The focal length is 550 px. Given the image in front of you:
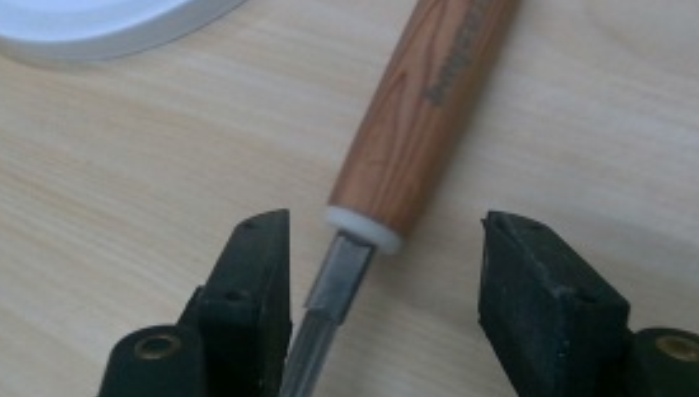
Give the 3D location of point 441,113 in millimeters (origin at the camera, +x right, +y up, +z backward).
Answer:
(22, 20, -133)

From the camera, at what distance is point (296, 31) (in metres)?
0.173

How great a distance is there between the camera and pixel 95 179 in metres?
0.182

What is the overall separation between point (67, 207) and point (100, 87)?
0.140ft

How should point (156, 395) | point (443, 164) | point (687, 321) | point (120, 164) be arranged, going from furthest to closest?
1. point (120, 164)
2. point (443, 164)
3. point (687, 321)
4. point (156, 395)

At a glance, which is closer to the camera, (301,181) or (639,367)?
(639,367)

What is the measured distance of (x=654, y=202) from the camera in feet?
0.434

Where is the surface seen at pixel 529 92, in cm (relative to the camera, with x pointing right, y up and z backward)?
(4.7, 2.8, -14.7)

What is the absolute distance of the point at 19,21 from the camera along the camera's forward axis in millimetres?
194

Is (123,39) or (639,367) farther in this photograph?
(123,39)

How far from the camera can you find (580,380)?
0.236ft

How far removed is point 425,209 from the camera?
147 mm

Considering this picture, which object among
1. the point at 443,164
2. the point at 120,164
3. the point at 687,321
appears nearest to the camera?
the point at 687,321

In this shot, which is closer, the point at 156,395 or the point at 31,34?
the point at 156,395

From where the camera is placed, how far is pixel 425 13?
0.139m

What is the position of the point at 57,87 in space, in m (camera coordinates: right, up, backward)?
(-0.104, 0.039, -0.196)

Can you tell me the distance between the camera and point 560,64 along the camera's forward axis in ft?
0.481

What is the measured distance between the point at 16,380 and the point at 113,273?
4.7 cm

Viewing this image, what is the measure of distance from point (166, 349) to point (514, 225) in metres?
0.059

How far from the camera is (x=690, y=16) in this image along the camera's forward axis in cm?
14.0

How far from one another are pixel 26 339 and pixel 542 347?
0.165 metres

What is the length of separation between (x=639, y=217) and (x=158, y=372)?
0.380 feet
